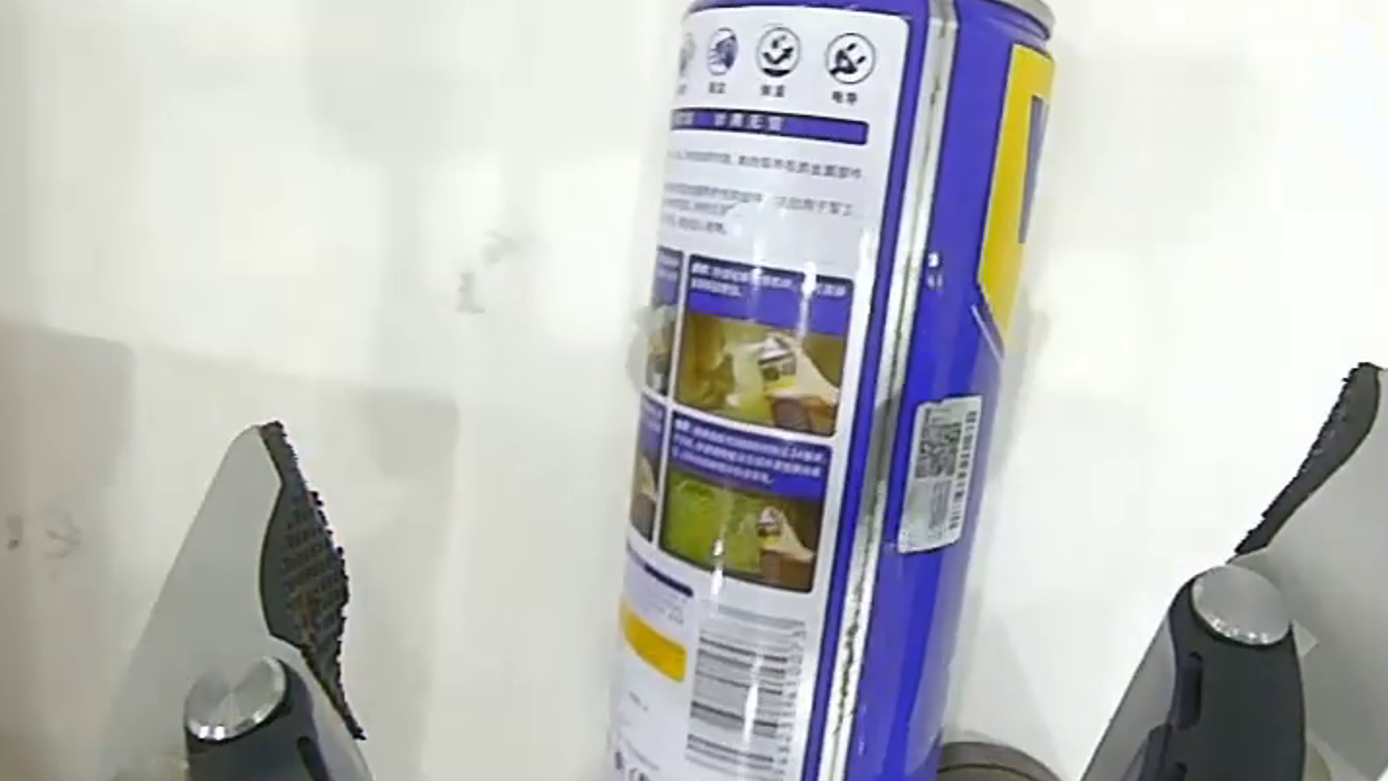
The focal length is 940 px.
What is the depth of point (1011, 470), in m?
0.207
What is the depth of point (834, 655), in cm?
14.9
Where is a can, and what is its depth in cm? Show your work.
Location: (797, 314)
Endpoints: (650, 306), (1004, 358)
Size in pixels = sqrt((1004 - 650)**2 + (358 - 306)**2) = 358 px
True size ~ 5.7 cm
Distance from the camera = focal length * true size / size in pixels = 940 * 5.7 / 358 = 15.0 cm
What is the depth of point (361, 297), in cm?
21.9
